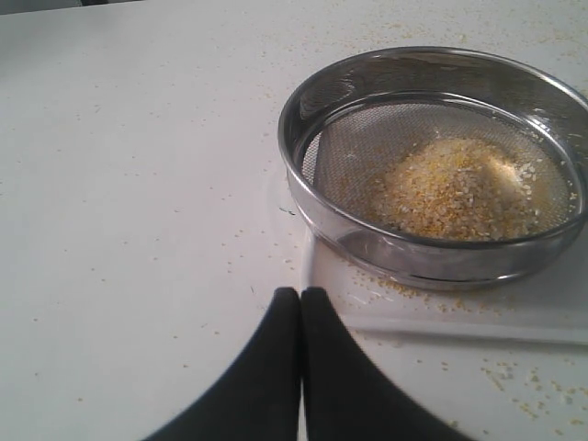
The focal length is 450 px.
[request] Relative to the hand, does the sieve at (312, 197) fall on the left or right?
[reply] Right
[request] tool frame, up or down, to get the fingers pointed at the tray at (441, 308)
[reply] Down
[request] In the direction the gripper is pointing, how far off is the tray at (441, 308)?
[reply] Approximately 4.7 inches
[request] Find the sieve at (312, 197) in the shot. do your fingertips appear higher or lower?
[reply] Lower
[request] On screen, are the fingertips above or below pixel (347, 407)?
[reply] Above
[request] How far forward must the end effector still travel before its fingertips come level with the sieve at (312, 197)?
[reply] Approximately 5.7 inches
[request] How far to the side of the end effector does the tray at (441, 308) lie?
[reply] Right by 3.3 inches
